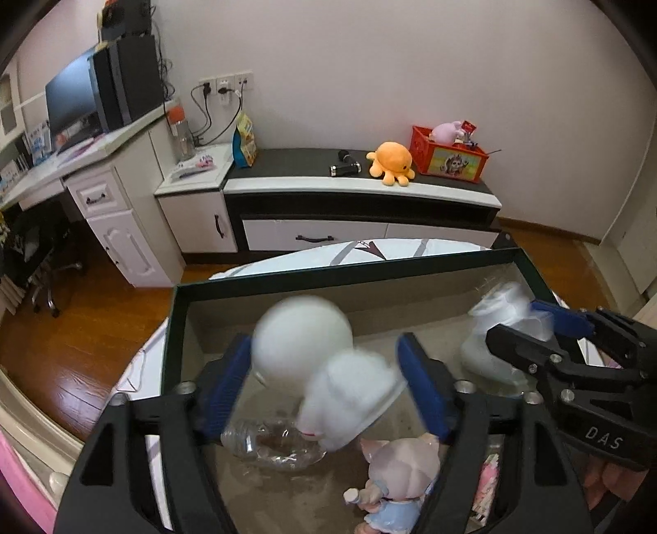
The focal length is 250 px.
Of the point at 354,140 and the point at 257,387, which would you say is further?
the point at 354,140

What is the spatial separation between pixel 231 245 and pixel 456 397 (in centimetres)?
110.1

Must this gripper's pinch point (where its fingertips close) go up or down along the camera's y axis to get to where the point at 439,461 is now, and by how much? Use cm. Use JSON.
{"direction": "down", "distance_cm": 6.9}

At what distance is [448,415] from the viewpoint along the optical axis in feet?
0.204

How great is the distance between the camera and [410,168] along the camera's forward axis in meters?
0.931

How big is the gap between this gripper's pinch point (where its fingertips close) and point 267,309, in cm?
5.3

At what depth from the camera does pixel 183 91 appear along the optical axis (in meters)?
0.809

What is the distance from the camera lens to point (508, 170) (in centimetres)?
113.8

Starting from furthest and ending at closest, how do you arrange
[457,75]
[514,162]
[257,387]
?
1. [514,162]
2. [457,75]
3. [257,387]

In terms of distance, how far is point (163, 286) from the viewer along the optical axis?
3.403 feet

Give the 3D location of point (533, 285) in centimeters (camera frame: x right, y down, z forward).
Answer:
(18.4, 1.3, 16.4)

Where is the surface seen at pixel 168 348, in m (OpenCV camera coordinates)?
(-0.085, 0.043, 0.117)

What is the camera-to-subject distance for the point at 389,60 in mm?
771

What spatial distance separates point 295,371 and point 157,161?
3.556 ft

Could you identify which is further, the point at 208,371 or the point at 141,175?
the point at 141,175

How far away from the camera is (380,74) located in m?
0.825

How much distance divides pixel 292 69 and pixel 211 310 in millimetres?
1081

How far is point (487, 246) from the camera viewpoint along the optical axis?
3.513ft

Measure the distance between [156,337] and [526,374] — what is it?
26.0 cm

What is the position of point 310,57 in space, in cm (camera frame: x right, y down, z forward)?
(-5.1, -87.6, 76.6)

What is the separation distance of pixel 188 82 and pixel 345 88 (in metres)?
0.712

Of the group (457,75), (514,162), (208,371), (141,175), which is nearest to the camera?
(208,371)

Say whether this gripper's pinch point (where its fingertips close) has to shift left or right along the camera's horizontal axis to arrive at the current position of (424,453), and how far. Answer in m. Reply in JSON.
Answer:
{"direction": "right", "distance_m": 0.053}

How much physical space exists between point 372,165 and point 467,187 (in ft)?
1.464

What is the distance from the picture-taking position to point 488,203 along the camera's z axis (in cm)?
89.8

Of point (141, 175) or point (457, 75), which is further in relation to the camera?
point (457, 75)

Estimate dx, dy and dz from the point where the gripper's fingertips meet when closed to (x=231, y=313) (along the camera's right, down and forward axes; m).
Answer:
(-0.062, -0.005, 0.033)
